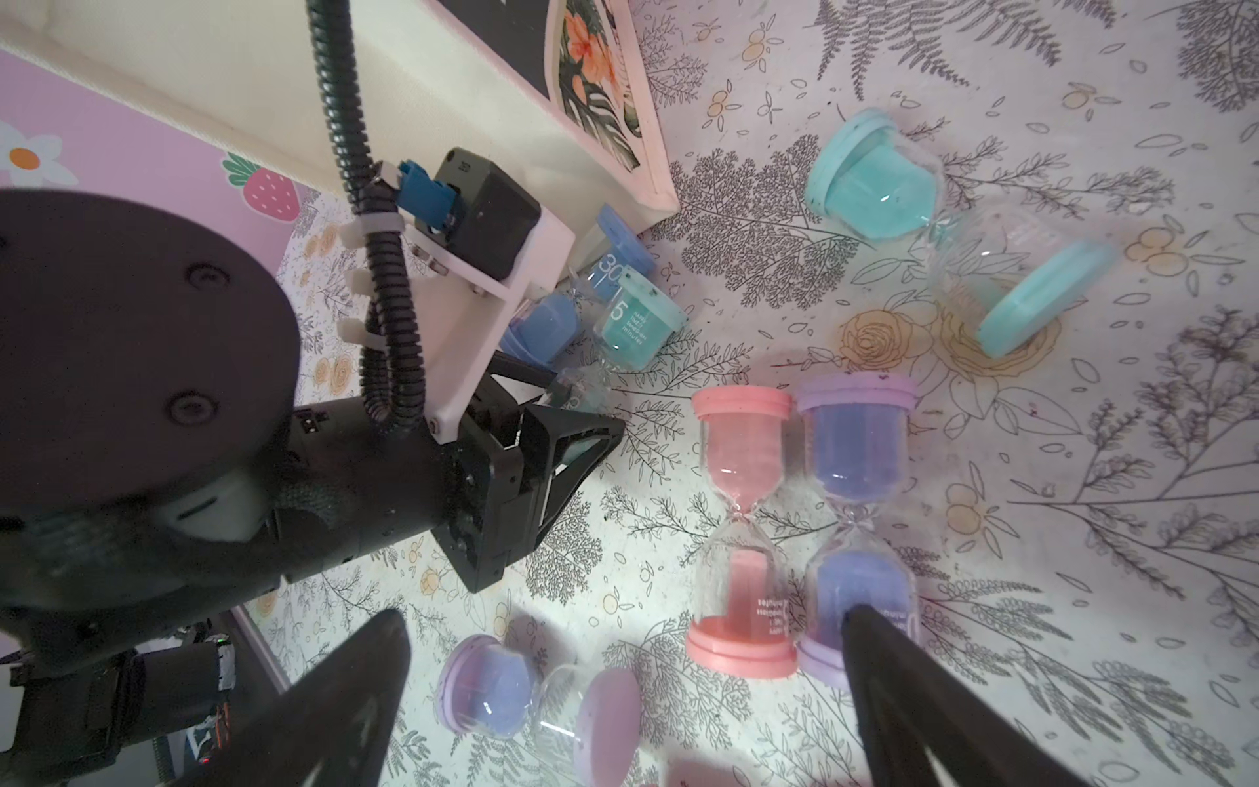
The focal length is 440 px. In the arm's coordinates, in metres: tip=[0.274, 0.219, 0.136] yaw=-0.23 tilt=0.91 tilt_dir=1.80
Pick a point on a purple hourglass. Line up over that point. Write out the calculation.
Purple hourglass: pixel (854, 509)
Going straight down, the gripper lands at: (745, 595)
Offset right in the image ≈ 0.041 m
Offset up in the image ≈ 0.029 m
Image right, in the arm's axes = (cos(yaw), sin(yaw)) = (cos(-0.23), sin(-0.23)) = (0.974, -0.228)
Image up, in the arm's axes = (-sin(yaw), cos(yaw)) = (0.228, 0.974)
Move = offset right × image right + offset up × image up = 0.041 × (0.974, -0.228) + 0.029 × (0.228, 0.974) = (0.047, 0.019) m
Goal = tip + move = (0.274, 0.219) + (0.047, 0.019) = (0.321, 0.238) m
Length of the move = √(0.047² + 0.019²) = 0.051 m
Lined up before the move (within 0.02 m)? 0.051 ≥ 0.02, so no
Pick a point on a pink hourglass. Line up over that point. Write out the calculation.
Pink hourglass: pixel (742, 519)
Going straight down, the gripper lands at: (745, 595)
Offset right in the image ≈ -0.001 m
Offset up in the image ≈ 0.027 m
Image right, in the arm's axes = (cos(yaw), sin(yaw)) = (cos(-0.23), sin(-0.23)) = (0.974, -0.228)
Image up, in the arm's axes = (-sin(yaw), cos(yaw)) = (0.228, 0.974)
Move = offset right × image right + offset up × image up = -0.001 × (0.974, -0.228) + 0.027 × (0.228, 0.974) = (0.005, 0.027) m
Goal = tip + move = (0.274, 0.219) + (0.005, 0.027) = (0.279, 0.246) m
Length of the move = √(0.005² + 0.027²) = 0.027 m
Lined up before the move (within 0.02 m)? 0.027 ≥ 0.02, so no
